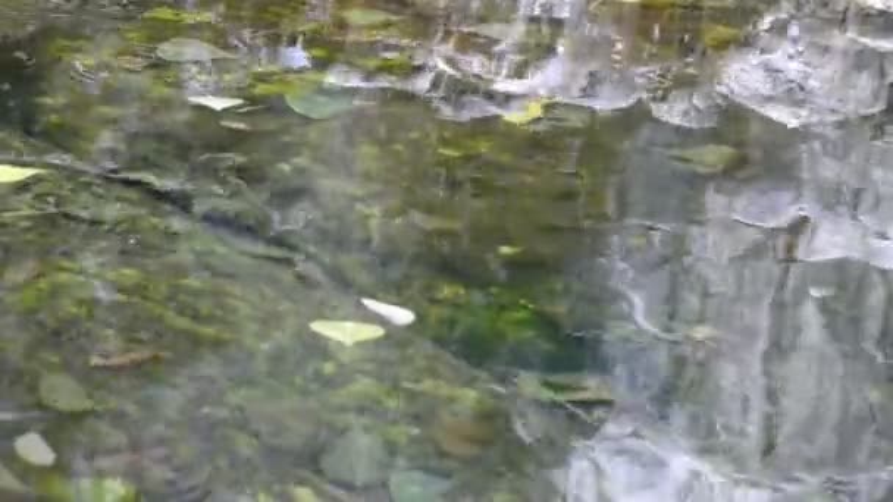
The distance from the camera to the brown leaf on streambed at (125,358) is 1.47 m.
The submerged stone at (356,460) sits 1.38 m from the camera.
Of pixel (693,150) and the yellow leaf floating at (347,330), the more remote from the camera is pixel (693,150).
